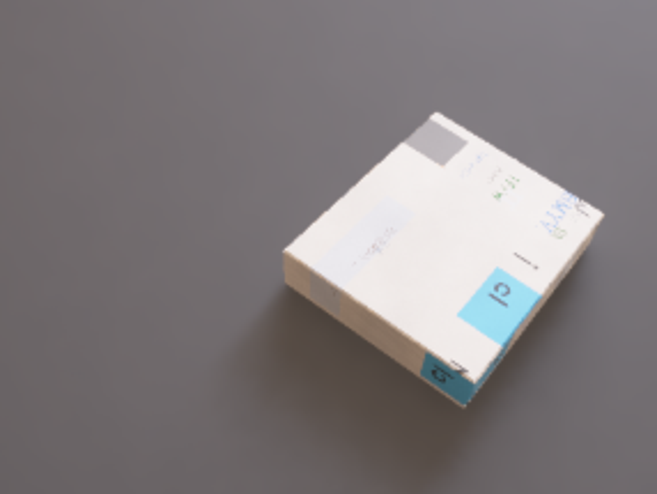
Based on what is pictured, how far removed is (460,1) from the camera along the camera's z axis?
0.410 metres

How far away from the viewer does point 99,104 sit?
13.84 inches

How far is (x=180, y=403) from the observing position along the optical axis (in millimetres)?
267

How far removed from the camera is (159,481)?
0.821ft

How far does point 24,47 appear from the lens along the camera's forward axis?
371 millimetres

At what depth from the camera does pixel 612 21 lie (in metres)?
0.407
